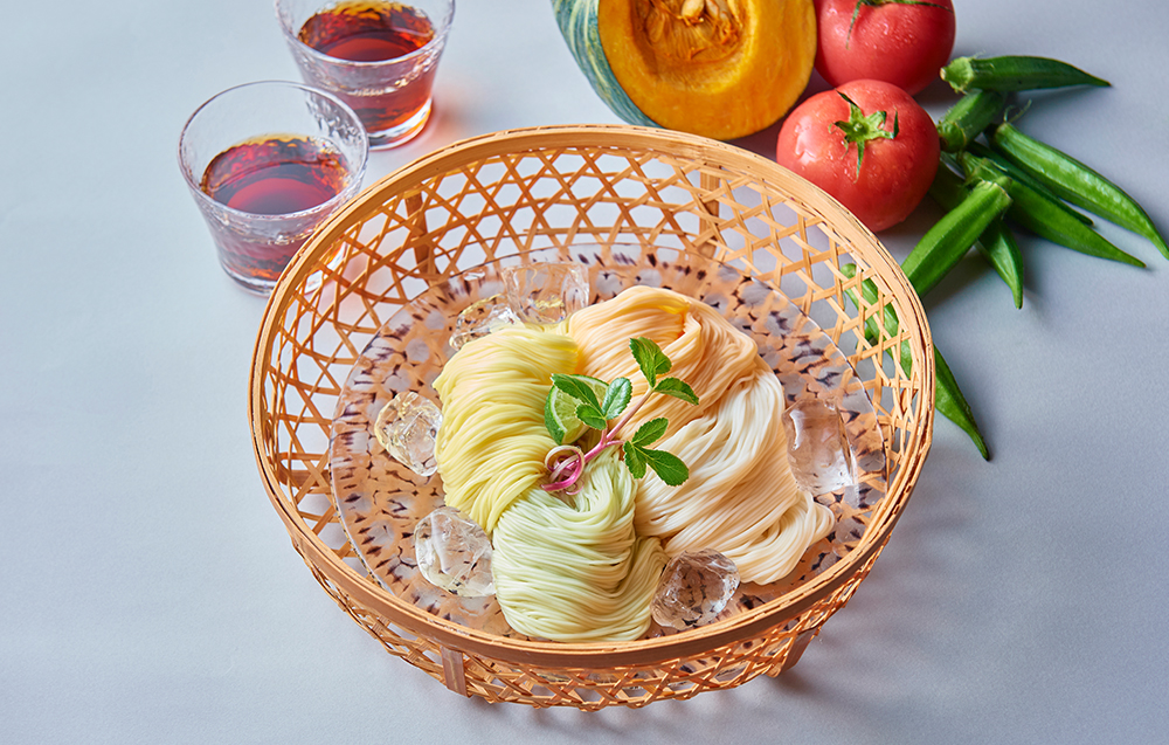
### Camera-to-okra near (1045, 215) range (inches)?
~28.7in.

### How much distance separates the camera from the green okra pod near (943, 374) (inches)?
~26.6in.

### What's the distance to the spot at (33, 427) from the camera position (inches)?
~26.9in.

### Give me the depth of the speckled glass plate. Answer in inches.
~26.7in.

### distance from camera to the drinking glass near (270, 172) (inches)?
~28.6in.

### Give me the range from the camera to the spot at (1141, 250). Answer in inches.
~29.0in.

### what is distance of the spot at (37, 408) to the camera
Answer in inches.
~27.1in.

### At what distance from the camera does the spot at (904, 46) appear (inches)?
~29.3in.

